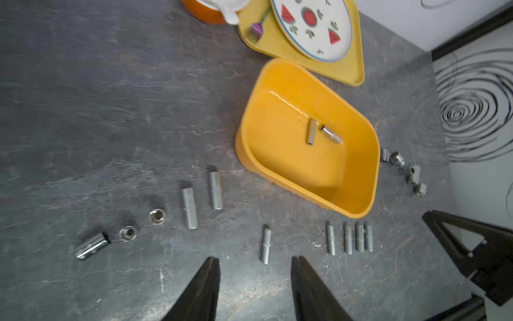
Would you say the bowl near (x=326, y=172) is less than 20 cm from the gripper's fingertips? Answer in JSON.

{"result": false}

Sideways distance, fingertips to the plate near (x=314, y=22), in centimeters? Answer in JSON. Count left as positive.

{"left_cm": -12.4}

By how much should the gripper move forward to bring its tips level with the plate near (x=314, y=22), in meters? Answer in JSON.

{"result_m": 0.394}

